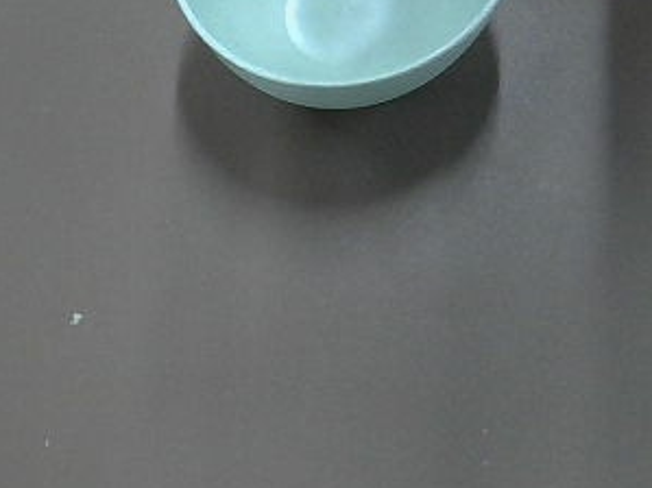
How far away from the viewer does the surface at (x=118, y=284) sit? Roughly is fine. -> 41 centimetres
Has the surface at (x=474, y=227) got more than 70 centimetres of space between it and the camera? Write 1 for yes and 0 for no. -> 0
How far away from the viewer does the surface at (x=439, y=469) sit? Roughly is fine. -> 38 centimetres
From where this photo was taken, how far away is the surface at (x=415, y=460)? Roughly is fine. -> 38 centimetres
